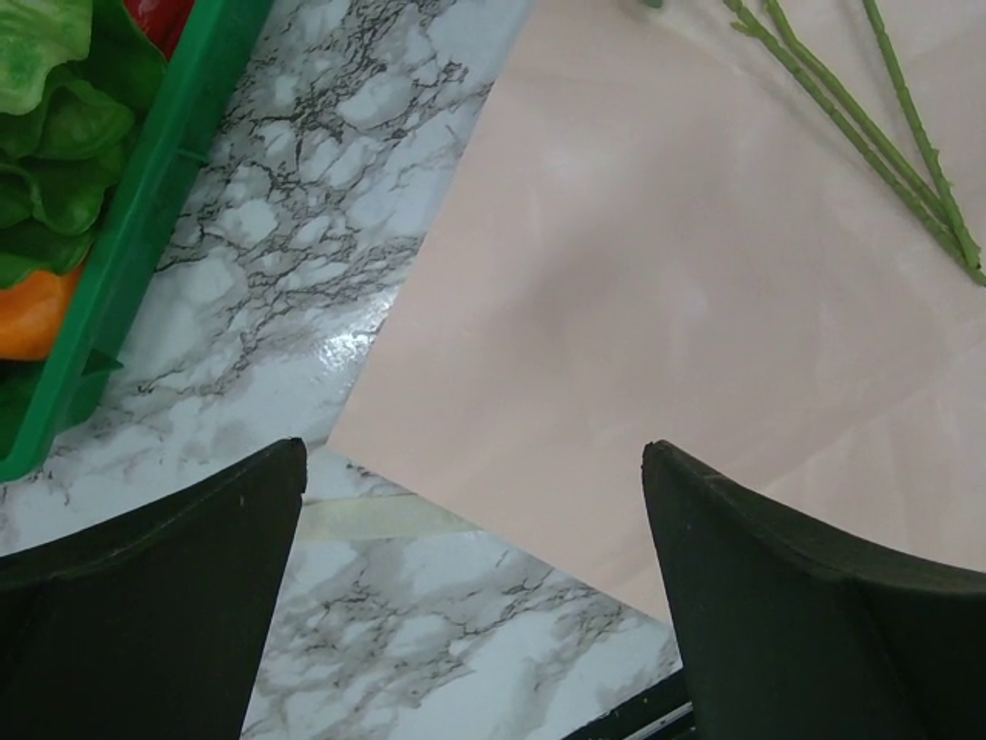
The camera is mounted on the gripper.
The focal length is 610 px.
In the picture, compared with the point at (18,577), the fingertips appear higher.
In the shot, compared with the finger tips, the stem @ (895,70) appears higher.
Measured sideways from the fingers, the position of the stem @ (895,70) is 20 centimetres to the right.
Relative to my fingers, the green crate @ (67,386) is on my left.
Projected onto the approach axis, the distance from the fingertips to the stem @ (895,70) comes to 22 centimetres.
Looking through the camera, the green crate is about 29 centimetres away.
